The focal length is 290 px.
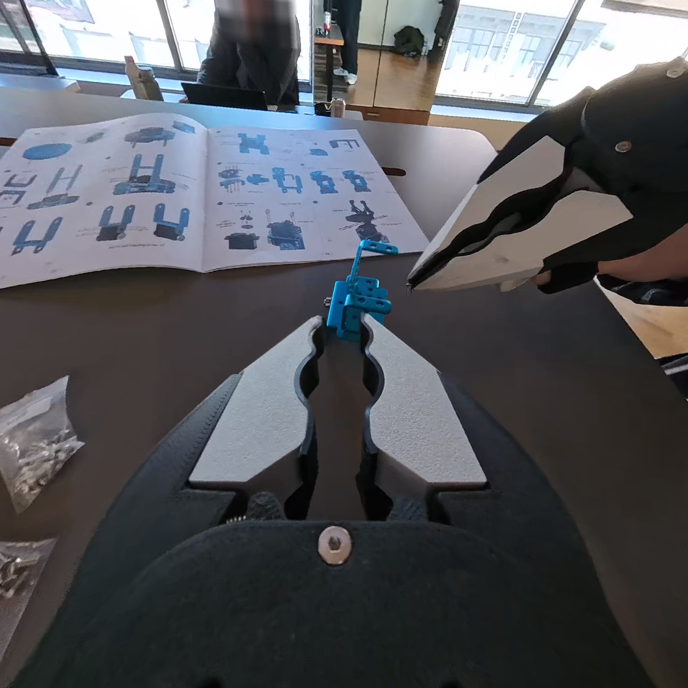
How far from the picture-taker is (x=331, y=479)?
0.510ft

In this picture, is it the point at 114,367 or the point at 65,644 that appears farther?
the point at 114,367

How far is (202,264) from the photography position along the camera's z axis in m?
0.24

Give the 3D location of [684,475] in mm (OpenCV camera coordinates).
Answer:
(203, 79, 173)

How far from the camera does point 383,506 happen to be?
0.15m

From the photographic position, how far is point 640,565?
0.474ft

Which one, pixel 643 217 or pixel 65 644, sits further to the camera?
pixel 643 217

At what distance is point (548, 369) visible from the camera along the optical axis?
0.21m

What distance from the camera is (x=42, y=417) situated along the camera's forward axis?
5.82 inches

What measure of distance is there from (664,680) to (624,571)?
0.04 meters

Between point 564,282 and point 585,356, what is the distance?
3.41 inches

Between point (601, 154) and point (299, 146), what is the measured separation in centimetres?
35.1

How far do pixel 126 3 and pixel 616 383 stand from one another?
3935mm

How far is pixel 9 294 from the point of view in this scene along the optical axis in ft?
0.68

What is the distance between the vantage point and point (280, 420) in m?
0.08

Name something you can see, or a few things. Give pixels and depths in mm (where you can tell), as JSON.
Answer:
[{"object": "blue perforated metal bracket assembly", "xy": [359, 297], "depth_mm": 154}, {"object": "open instruction booklet", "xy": [208, 193], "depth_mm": 298}, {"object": "screw", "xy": [408, 291]}, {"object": "laptop", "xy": [223, 95], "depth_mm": 1141}, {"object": "dark table", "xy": [149, 353], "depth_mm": 189}]

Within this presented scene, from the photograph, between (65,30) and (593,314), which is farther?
(65,30)

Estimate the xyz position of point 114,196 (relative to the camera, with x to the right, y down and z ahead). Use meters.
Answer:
(-0.211, -0.136, 0.266)
